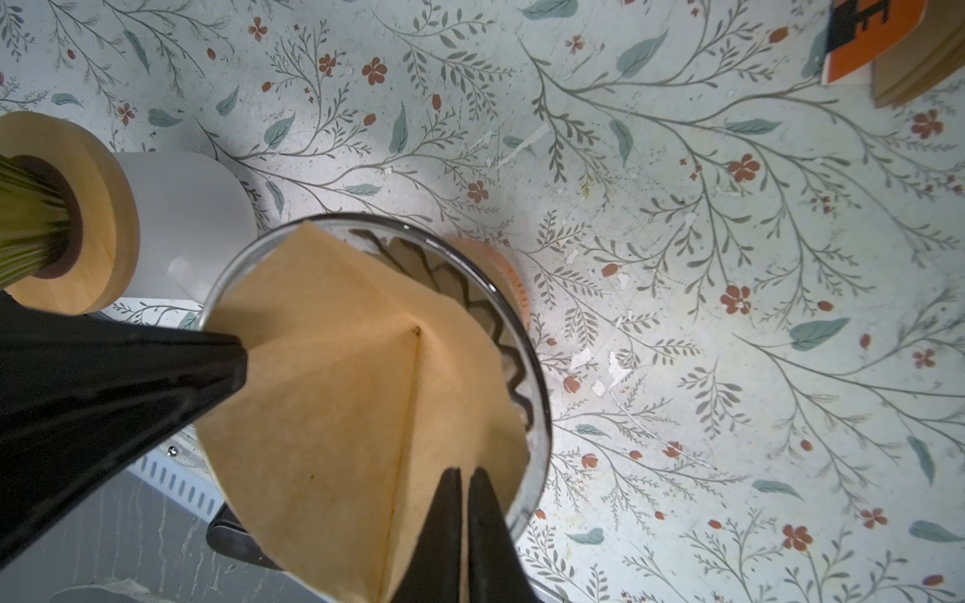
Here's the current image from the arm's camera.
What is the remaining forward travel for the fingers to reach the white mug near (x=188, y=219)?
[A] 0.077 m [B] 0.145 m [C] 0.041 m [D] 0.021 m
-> [B]
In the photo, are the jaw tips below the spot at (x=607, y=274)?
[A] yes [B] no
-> [A]
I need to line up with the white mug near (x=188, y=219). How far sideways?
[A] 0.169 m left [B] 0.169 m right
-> [A]
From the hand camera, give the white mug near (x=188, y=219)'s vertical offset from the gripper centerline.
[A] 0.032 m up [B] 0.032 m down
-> [A]
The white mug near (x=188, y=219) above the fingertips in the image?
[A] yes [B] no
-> [A]
